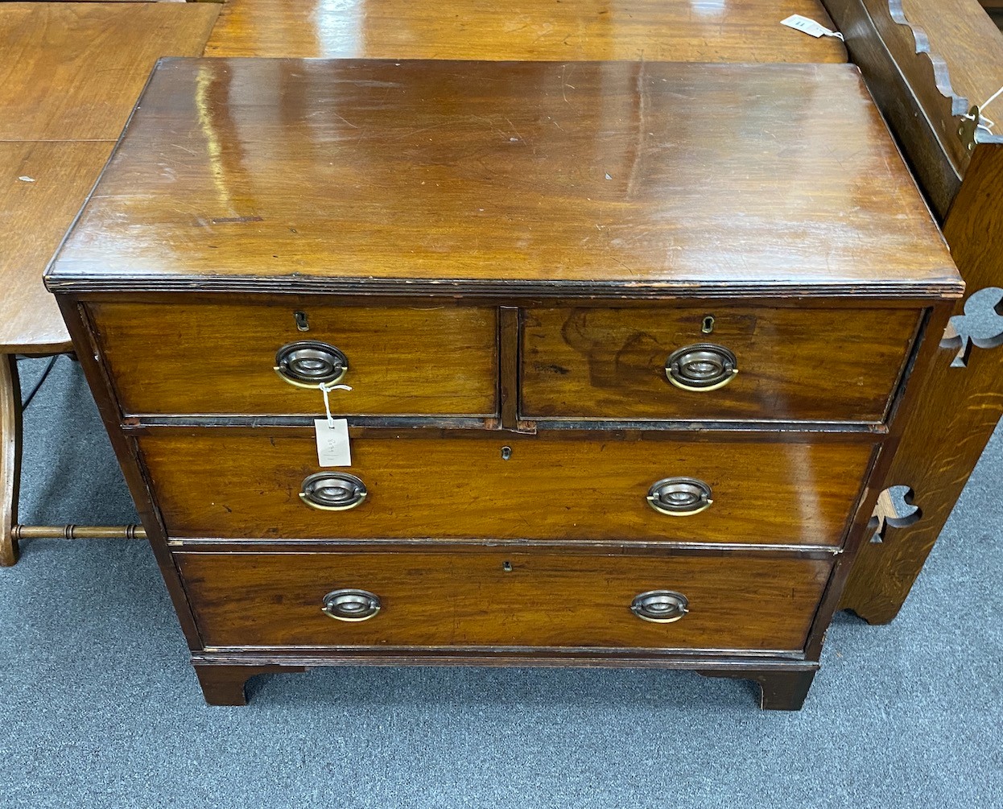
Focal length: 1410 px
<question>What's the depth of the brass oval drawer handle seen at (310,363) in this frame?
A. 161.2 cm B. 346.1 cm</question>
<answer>A</answer>
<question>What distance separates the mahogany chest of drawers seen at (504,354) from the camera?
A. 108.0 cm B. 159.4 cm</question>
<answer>B</answer>
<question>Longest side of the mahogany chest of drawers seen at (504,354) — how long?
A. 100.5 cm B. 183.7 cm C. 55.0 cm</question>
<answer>A</answer>
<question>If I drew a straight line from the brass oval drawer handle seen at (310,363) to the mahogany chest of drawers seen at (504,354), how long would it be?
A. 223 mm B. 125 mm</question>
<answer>A</answer>
